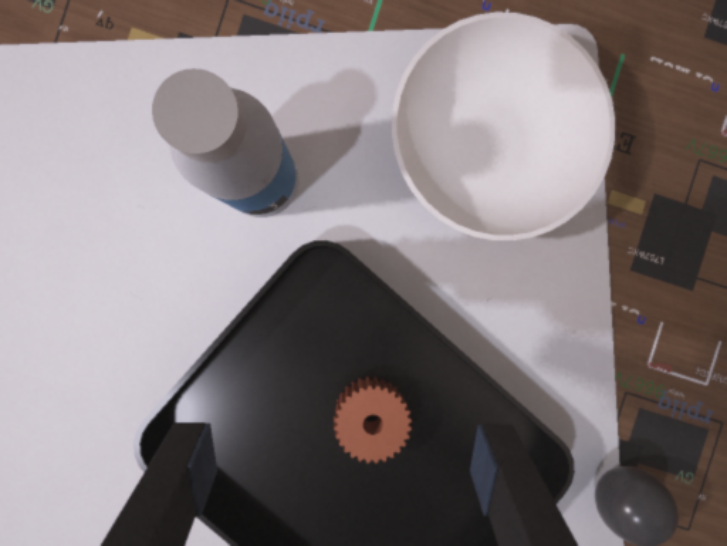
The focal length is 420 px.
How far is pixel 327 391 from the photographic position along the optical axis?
0.26 metres

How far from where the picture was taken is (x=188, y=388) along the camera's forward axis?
0.26 m

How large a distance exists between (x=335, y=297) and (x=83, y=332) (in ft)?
0.52

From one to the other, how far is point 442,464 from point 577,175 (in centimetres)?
19.7

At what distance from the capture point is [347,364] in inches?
10.39

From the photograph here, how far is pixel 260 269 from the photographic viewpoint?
0.866 ft

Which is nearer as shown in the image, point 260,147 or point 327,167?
point 260,147

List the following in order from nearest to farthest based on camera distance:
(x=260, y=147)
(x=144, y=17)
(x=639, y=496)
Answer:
(x=260, y=147) → (x=639, y=496) → (x=144, y=17)

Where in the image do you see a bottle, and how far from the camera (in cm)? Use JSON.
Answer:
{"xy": [225, 142], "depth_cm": 14.9}

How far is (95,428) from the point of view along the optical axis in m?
0.26

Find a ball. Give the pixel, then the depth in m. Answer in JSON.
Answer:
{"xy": [636, 506], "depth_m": 0.237}

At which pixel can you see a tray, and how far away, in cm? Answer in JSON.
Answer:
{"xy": [297, 395], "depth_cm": 26.3}

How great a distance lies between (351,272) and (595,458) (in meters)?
0.20

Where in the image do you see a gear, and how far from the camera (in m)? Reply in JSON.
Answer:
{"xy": [376, 431], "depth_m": 0.248}

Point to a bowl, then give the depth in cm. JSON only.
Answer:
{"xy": [503, 125], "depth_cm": 26.5}

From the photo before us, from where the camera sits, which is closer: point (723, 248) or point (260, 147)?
point (260, 147)

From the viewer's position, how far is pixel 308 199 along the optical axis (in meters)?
0.27

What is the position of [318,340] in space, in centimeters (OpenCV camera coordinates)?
(-2.8, 4.3, 26.3)

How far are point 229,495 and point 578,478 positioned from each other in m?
0.23

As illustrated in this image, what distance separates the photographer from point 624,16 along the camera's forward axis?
27.4cm

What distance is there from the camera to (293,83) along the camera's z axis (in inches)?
10.37

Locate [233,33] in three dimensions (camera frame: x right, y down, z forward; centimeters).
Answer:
(-8.2, -15.1, 26.3)
